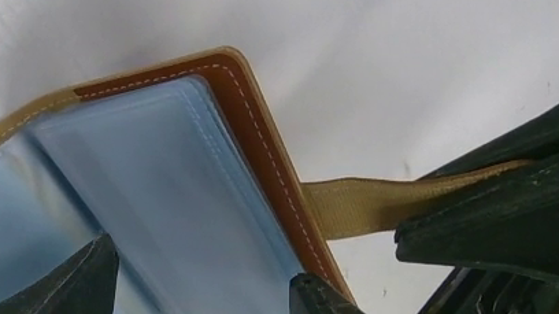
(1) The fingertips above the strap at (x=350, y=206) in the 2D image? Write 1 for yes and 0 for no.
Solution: 0.
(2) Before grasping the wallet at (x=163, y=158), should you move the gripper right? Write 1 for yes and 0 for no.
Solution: 0
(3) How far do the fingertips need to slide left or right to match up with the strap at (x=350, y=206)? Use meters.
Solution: 0.038 m right.
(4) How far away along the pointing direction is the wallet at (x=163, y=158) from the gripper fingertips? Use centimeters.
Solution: 2.0 cm.
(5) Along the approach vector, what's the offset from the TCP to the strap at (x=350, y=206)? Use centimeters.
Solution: 1.0 cm.
